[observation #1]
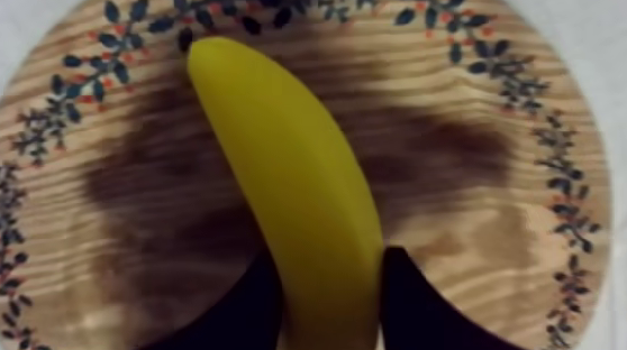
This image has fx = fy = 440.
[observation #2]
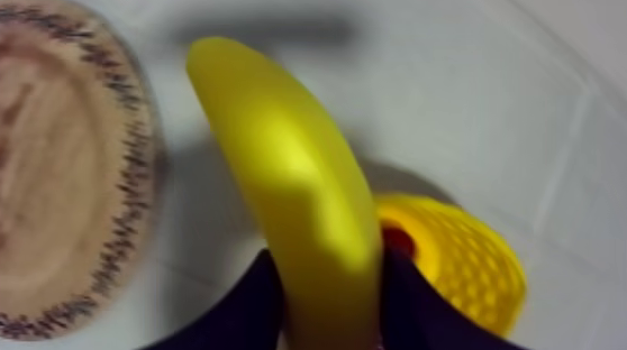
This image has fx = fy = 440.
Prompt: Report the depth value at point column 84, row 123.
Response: The range from the camera to point column 84, row 123 is 31.8 centimeters.

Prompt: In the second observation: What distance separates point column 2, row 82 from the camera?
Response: The depth of point column 2, row 82 is 30.3 centimeters.

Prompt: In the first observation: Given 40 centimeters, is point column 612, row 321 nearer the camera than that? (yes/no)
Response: Yes

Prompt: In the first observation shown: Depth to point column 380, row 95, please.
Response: The camera sees point column 380, row 95 at a depth of 14.9 centimeters.

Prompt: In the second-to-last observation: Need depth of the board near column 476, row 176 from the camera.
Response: The board near column 476, row 176 is at a depth of 16.3 centimeters.

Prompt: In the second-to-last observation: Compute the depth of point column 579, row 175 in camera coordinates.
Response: Point column 579, row 175 appears at a camera distance of 16.2 centimeters.

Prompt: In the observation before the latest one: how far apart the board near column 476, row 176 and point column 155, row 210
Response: The Euclidean distance from the board near column 476, row 176 to point column 155, row 210 measures 12.5 centimeters.

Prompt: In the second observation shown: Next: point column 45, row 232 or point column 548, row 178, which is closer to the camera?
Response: Depth-wise, of point column 45, row 232 and point column 548, row 178, the nearer is point column 45, row 232.

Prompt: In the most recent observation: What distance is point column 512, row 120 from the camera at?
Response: From where the picture was taken, point column 512, row 120 is about 39.3 centimeters away.

